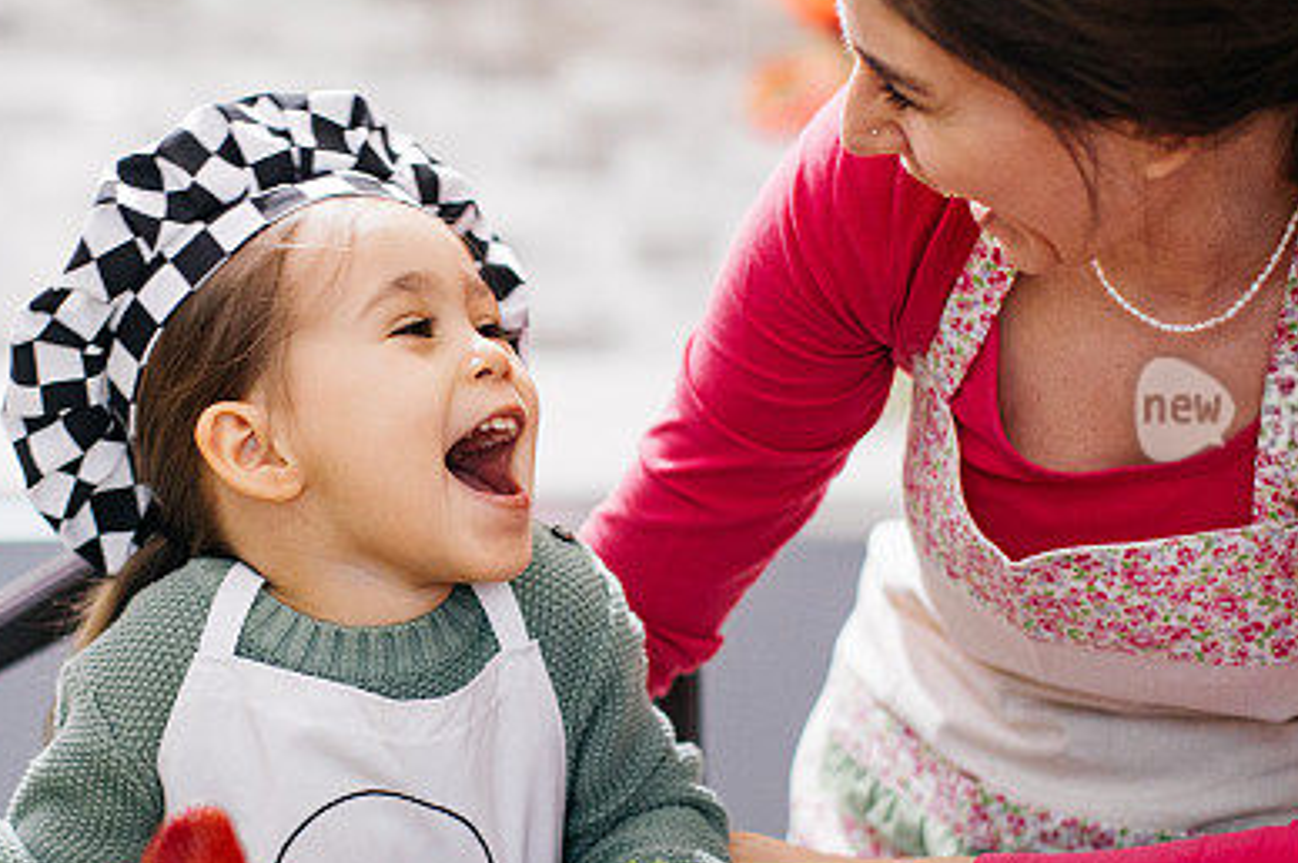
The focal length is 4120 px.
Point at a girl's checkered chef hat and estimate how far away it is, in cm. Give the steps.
Location: (175, 259)
Opposite edges: (21, 446), (369, 112)
Size in the image = sqrt((369 - 21)^2 + (446 - 112)^2) = 482 px
True size ≈ 22.1 cm
Depth = focal length * true size / size in the image = 4120 * 22.1 / 482 = 188.9 cm
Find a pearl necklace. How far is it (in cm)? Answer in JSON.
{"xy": [1229, 309], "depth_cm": 193.3}
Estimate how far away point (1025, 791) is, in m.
2.080
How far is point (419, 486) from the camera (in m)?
1.819
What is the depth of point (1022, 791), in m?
2.081
